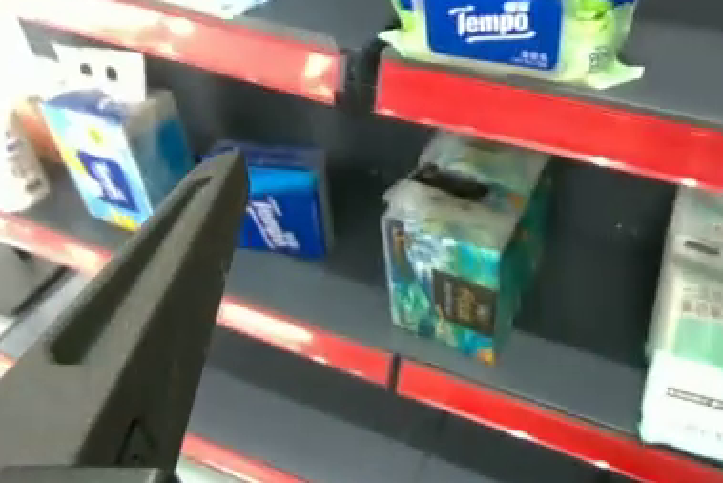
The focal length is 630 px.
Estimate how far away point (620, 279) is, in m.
0.82
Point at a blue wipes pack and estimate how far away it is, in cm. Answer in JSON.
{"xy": [516, 4], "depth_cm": 40.8}
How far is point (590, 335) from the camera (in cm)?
75.5
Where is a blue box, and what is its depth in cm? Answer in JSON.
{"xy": [123, 142], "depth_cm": 75.4}
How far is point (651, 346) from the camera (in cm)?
69.2
